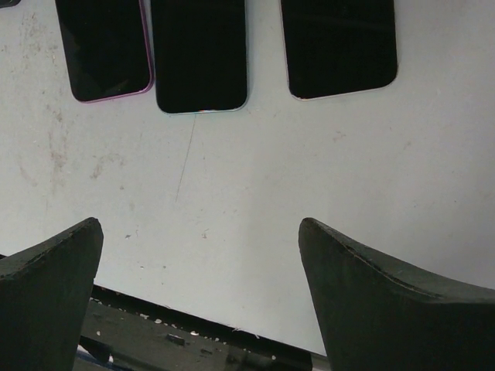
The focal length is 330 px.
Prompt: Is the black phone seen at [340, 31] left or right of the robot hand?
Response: Right.

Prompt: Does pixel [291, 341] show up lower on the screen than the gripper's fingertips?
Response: Yes.

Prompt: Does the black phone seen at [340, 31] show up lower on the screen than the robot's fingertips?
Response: No.

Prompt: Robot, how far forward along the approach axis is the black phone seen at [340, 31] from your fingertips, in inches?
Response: 5.4 in.

